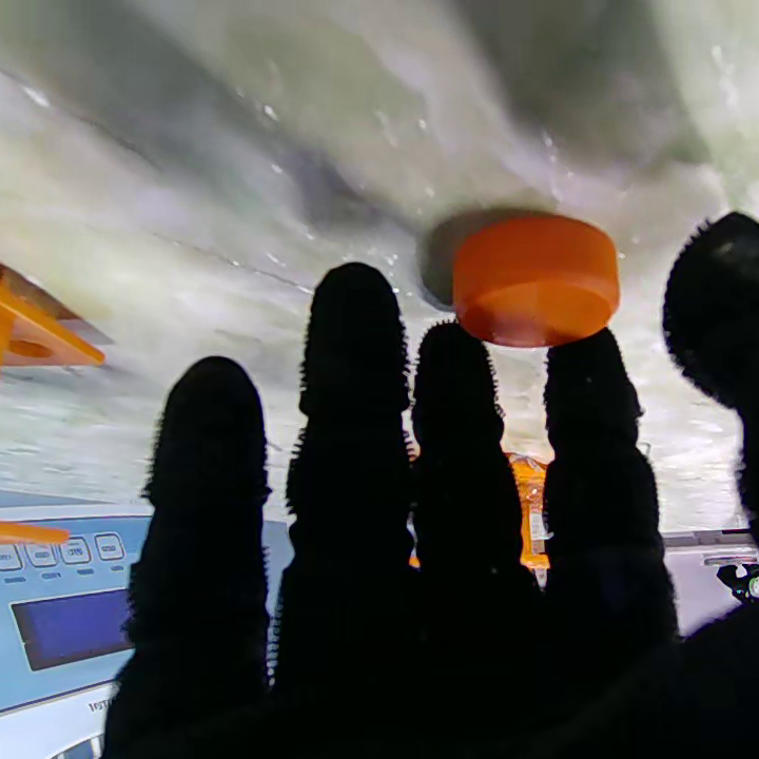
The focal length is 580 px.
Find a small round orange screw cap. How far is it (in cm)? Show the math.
Pixel: (537, 267)
Opposite edges: (452, 286), (616, 277)
Size in pixels = √((616 − 452)² + (286 − 277)²) = 164 px
Real size ≈ 3.2 cm
Depth = focal length × real size / size in pixels = 580 × 3.2 / 164 = 11.3 cm
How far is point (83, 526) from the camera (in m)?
0.60
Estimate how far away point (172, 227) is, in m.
0.11
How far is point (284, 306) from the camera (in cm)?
14.1
